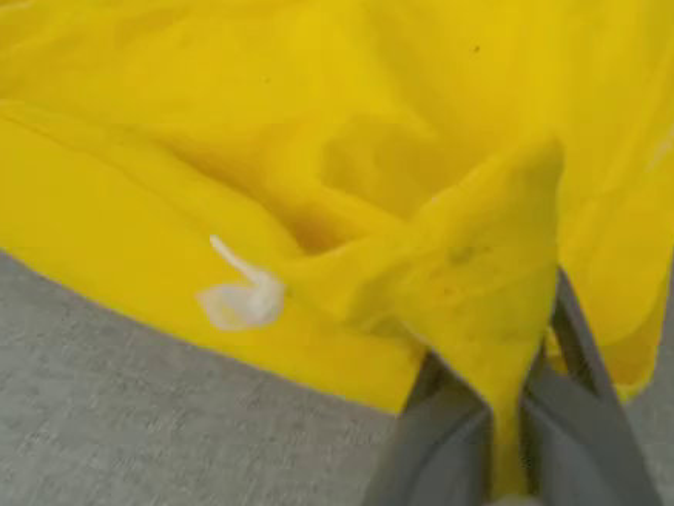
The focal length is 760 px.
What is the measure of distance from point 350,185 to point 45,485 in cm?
9.5

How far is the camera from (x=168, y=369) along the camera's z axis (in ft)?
0.647

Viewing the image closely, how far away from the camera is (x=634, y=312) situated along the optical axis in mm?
151

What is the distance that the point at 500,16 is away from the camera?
0.767 feet

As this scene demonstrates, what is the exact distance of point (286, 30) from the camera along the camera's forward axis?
0.251 metres

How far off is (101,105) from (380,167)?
0.107 metres

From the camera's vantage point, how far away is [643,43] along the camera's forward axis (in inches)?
7.98

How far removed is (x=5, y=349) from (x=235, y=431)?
7.5cm

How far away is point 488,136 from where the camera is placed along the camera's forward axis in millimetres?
203

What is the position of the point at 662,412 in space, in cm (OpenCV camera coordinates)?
(6.5, 3.3, 14.8)

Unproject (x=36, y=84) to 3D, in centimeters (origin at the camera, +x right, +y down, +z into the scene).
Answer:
(-9.9, -5.8, 27.9)

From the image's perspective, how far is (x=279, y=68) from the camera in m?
0.240

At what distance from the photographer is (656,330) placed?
0.153m

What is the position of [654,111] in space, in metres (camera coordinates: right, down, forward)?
(0.082, -0.036, 0.185)

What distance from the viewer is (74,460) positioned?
0.634 ft
